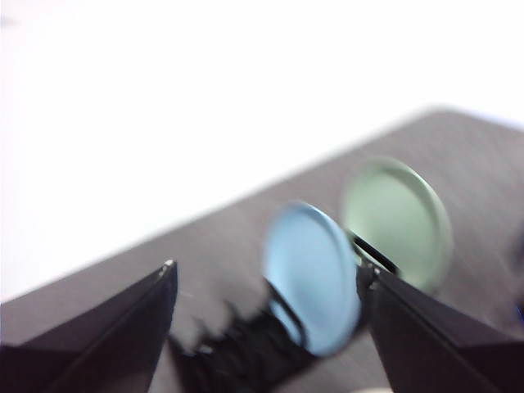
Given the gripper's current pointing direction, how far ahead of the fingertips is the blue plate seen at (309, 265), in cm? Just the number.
36.8
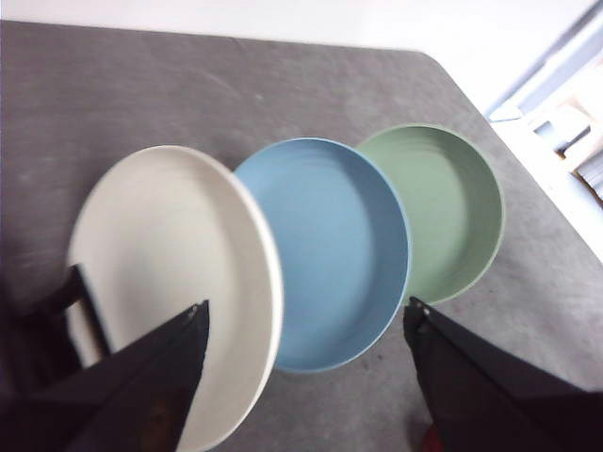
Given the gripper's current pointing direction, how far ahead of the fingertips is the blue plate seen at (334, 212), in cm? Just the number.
25.3
